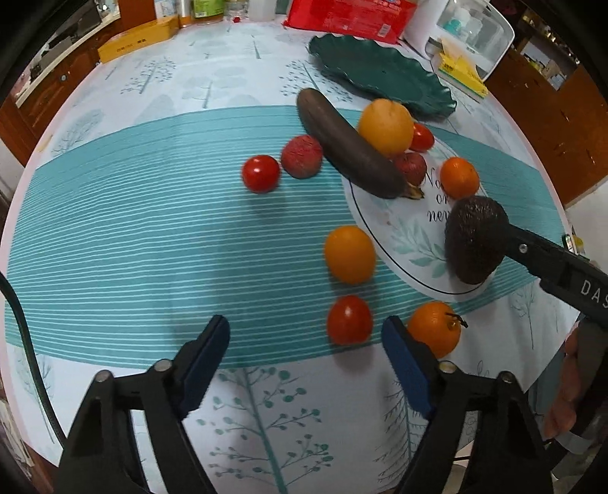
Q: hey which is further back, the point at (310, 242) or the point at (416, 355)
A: point at (310, 242)
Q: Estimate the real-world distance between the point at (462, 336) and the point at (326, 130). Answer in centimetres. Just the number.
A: 20.4
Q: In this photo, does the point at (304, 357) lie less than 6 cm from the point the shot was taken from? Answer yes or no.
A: No
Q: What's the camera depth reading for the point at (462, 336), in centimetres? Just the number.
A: 15.7
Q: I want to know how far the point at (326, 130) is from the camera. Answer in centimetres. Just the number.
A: 16.1
